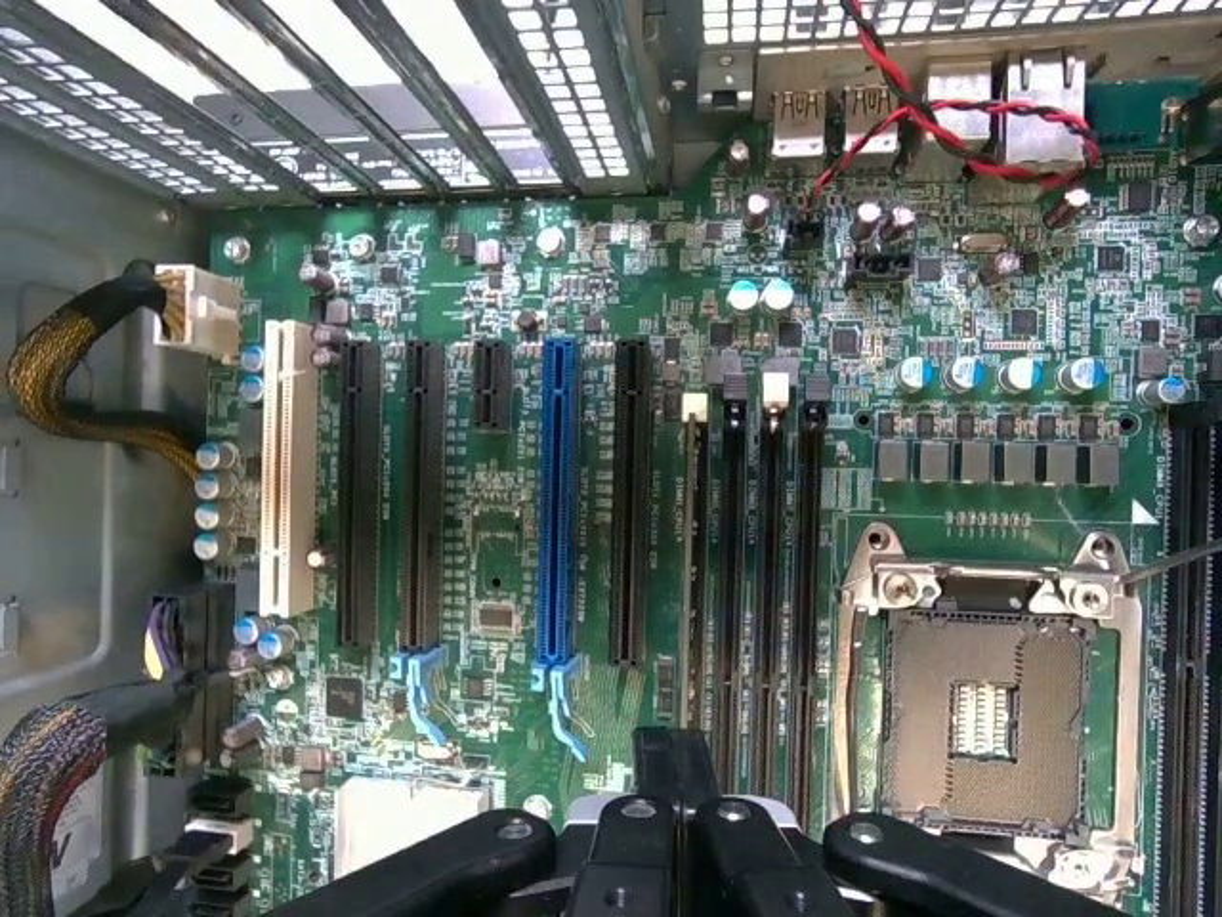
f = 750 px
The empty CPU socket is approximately 4.9 cm in width.
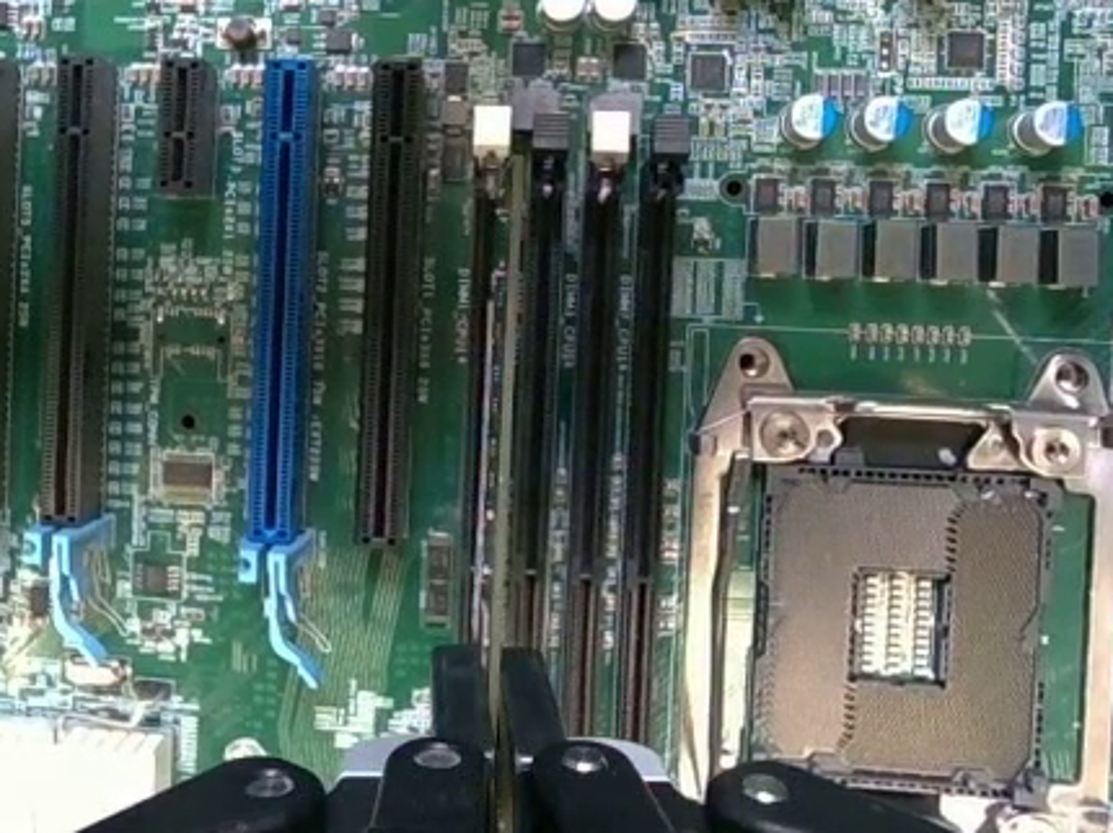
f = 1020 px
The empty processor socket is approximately 4.9 cm in width.
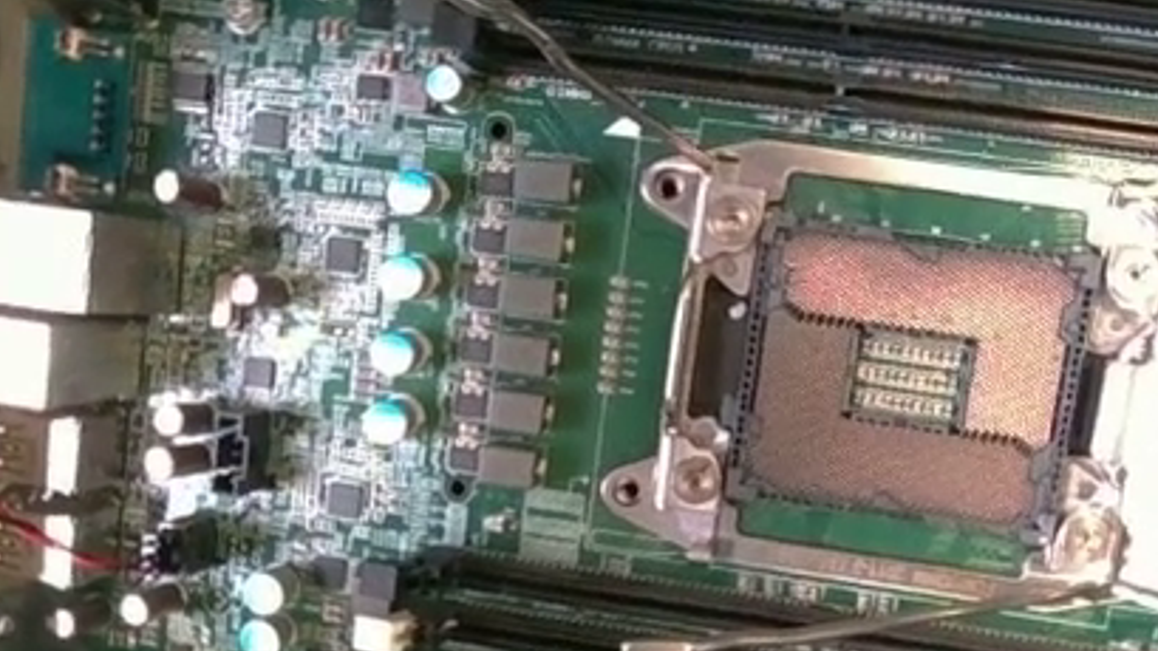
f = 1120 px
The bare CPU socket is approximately 5.8 cm in width.
